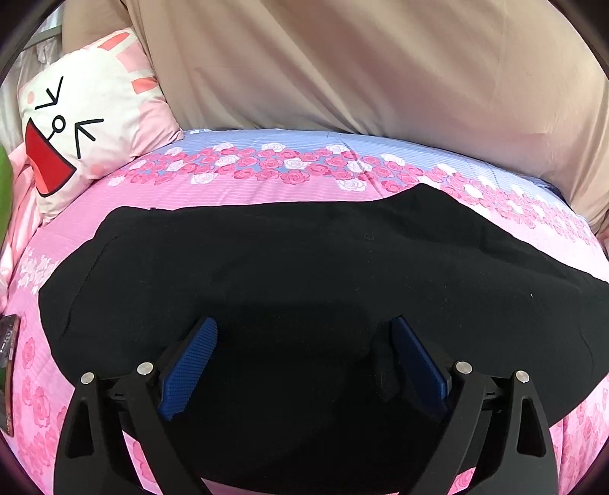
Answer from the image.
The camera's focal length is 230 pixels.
* **camera-to-black pants seen at (305, 259) distance:** 14.3 cm
* **distance between the bed seen at (236, 187) and the black pants seen at (305, 259):** 17.4 cm
* **the surface at (397, 203) depth estimate:** 19.7 cm
